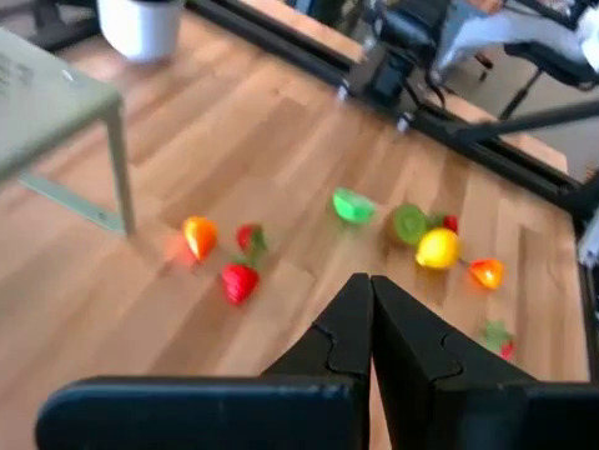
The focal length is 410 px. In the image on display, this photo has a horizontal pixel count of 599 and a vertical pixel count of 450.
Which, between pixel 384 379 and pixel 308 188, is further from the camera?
pixel 308 188

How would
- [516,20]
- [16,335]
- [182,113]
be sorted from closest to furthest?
1. [16,335]
2. [182,113]
3. [516,20]

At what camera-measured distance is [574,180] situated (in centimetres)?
61.4

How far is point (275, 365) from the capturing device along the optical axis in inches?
2.40

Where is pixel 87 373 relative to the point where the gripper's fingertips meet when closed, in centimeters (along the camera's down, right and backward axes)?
(8.7, -17.0, -19.2)

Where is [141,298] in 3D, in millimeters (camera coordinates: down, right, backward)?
(61, -131, -346)

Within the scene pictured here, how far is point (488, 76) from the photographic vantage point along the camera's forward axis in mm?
2728

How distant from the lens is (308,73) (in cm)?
65.2

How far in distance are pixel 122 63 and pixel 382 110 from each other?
14.48 inches

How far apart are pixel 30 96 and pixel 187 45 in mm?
400

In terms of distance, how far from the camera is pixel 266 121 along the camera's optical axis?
1.781 ft

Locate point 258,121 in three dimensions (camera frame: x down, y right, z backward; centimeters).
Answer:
(-13.6, -5.2, -53.9)

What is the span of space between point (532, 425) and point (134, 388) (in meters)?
0.035

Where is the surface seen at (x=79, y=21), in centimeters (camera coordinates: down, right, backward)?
(-26.1, -28.2, -53.8)

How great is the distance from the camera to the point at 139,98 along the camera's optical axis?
503 mm

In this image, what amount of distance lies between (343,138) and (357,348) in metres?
0.525

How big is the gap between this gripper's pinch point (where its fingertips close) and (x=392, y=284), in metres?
0.013

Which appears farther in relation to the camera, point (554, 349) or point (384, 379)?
point (554, 349)

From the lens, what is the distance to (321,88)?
0.634 meters

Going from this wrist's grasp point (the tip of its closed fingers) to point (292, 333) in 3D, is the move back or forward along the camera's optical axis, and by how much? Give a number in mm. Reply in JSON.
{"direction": "forward", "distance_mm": 253}

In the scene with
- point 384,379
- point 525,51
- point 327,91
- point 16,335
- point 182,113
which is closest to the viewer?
point 384,379

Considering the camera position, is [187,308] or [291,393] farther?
[187,308]

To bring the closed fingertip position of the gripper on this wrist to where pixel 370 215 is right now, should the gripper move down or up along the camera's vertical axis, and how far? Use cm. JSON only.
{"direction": "up", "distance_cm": 3.1}

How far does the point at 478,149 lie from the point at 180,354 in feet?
1.724

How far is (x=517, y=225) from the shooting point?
1.810 ft

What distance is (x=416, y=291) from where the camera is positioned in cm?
42.8

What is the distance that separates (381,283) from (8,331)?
315 mm
